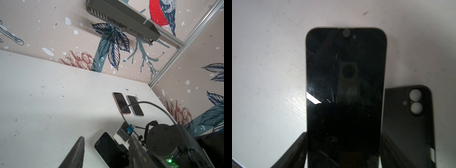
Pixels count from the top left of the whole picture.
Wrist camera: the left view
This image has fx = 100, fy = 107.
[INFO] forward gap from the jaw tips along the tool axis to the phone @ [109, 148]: 0.14 metres
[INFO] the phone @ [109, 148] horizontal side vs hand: right
